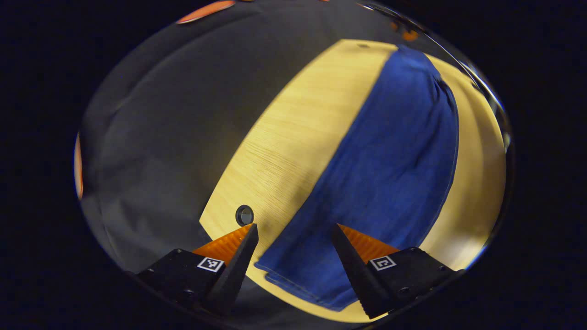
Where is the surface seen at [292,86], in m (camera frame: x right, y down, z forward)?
(0.000, -0.242, 0.333)

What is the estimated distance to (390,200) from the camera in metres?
0.170

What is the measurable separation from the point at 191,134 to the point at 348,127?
29.3 cm

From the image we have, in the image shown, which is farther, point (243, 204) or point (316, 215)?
point (243, 204)

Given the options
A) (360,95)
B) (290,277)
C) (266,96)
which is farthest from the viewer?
(266,96)

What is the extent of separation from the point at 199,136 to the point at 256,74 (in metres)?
0.198

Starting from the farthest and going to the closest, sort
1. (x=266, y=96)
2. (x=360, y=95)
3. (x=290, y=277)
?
(x=266, y=96)
(x=360, y=95)
(x=290, y=277)

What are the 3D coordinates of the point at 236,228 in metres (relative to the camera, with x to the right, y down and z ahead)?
(-0.117, 0.144, 0.267)

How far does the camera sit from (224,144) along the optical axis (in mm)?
301

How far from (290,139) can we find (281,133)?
0.100 feet

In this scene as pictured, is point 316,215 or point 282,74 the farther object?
point 282,74

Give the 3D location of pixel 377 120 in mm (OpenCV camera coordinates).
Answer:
(149, -95, 217)

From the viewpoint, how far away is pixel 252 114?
318 millimetres

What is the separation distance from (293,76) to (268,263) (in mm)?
508

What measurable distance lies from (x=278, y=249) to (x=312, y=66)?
20.74 inches

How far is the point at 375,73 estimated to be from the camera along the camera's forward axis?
0.246 m

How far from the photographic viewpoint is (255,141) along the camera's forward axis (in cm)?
31.6

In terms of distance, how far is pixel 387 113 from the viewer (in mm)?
211

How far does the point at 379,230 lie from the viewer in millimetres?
162

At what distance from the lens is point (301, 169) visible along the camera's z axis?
251 mm

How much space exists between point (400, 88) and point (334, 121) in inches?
7.42

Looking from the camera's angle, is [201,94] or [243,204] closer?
[201,94]

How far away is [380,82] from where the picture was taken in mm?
233
